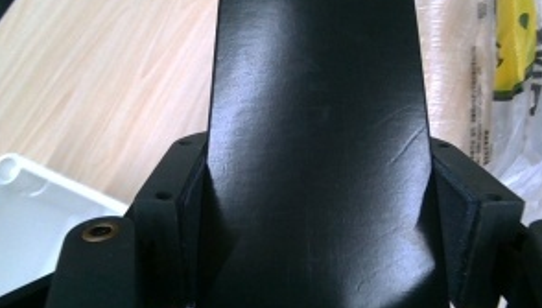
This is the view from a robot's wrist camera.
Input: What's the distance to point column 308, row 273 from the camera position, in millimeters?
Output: 87 mm, roughly.
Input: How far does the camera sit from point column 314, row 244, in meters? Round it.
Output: The depth is 0.09 m.
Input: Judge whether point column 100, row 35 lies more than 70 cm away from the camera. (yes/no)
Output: No
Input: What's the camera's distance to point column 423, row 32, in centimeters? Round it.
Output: Estimated at 31 cm.
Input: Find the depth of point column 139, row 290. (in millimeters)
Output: 61 mm or so.
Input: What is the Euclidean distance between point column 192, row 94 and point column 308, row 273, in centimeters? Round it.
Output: About 26 cm, straight-line.
